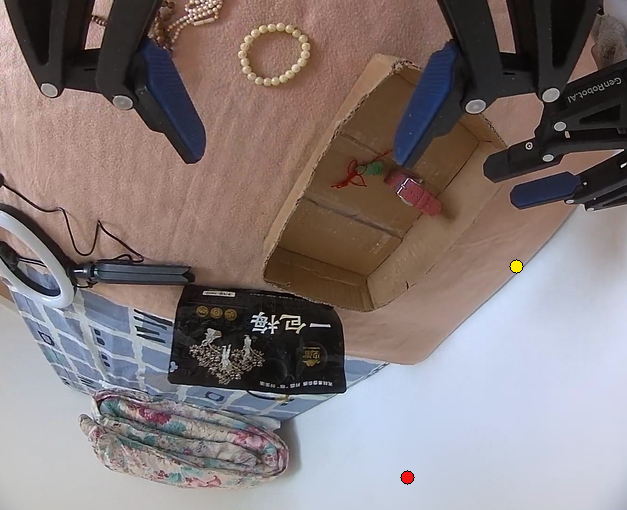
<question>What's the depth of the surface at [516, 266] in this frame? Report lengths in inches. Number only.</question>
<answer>17.1</answer>
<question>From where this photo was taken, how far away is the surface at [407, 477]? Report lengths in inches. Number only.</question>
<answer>19.3</answer>
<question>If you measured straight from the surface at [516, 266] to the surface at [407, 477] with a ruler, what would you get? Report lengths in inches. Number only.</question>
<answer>20.2</answer>
